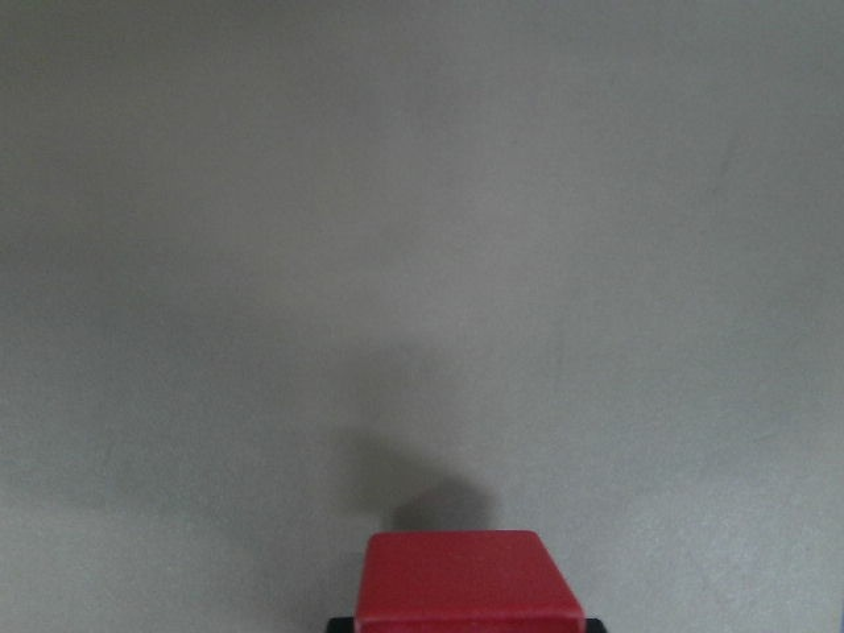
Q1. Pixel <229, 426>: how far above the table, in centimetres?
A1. 0 centimetres

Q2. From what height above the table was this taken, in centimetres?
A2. 19 centimetres

